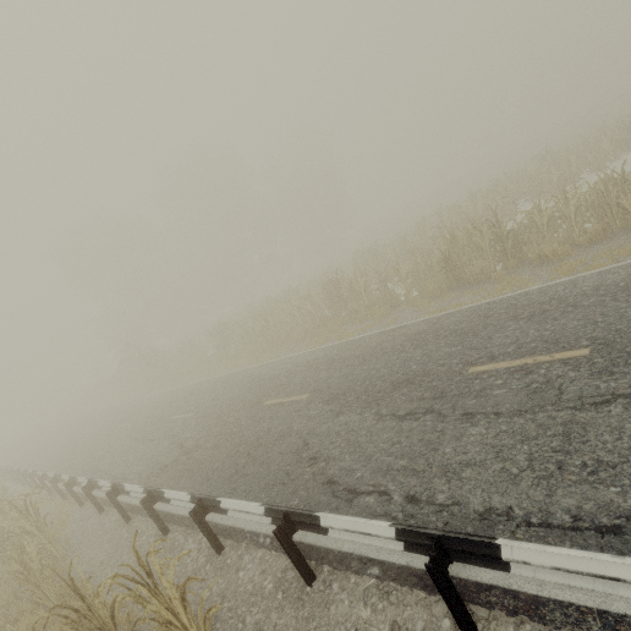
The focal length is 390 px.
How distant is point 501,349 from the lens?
705 centimetres

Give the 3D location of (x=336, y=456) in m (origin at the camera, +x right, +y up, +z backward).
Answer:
(0.35, -2.39, -6.49)

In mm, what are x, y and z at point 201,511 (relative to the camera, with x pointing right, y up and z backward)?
(-1786, -3054, -5861)

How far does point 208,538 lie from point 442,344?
5.88m

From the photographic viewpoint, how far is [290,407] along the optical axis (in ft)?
31.1

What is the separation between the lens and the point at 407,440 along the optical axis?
591 centimetres

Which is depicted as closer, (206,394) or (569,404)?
(569,404)

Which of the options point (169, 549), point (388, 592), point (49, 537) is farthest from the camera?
point (49, 537)

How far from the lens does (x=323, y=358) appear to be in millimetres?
12058

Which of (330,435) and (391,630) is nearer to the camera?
(391,630)

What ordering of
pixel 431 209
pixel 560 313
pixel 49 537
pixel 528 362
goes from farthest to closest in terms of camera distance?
pixel 431 209, pixel 49 537, pixel 560 313, pixel 528 362

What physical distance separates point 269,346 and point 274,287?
1268 inches

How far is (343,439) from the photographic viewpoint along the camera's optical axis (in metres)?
6.88

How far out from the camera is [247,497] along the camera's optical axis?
6782mm

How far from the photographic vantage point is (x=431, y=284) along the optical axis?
12898 millimetres

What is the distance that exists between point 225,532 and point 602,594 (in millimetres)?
5163

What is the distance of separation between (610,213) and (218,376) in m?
15.5

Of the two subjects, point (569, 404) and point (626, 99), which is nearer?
point (569, 404)

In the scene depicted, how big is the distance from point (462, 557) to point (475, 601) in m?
0.63

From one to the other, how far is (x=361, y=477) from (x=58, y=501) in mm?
12001
